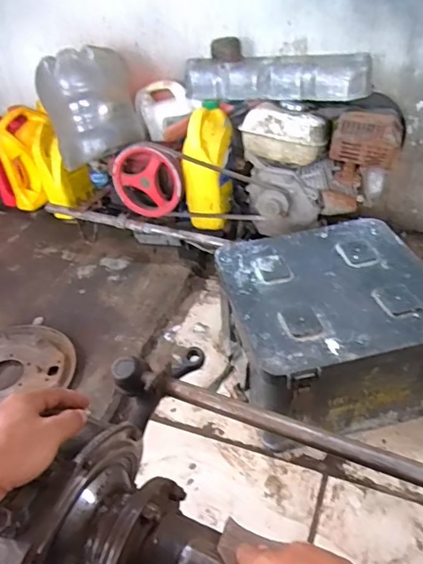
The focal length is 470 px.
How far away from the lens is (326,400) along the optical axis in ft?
2.544

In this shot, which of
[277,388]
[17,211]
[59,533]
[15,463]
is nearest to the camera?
[15,463]

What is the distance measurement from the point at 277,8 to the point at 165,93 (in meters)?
0.348

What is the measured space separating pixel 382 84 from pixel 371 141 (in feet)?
0.820

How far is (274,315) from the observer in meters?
0.802

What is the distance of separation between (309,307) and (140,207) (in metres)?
0.559

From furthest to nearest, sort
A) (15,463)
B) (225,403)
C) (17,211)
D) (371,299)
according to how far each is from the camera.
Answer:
(17,211) > (371,299) > (225,403) > (15,463)

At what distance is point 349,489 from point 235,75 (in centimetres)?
89.8

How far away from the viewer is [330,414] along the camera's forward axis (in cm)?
80.3

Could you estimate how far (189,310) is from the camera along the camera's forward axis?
1133 millimetres

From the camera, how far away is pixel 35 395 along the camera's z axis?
42.3 cm

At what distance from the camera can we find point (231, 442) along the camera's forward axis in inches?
33.76

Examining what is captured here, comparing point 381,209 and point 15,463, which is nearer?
point 15,463

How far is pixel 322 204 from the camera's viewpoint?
1085mm

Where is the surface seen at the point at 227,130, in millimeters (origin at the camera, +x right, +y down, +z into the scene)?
(38, -362, 1121)

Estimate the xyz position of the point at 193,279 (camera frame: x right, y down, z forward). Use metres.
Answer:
(-0.046, -0.007, 1.202)

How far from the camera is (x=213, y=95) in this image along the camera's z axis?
3.722 feet

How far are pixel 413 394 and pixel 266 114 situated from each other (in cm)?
63.9

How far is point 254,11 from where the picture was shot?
3.507 ft

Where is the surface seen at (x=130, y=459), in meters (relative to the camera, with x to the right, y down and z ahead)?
(-0.091, 0.199, 0.519)

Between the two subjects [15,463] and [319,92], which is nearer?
[15,463]

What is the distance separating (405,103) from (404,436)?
747 millimetres

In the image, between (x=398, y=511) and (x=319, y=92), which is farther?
(x=319, y=92)
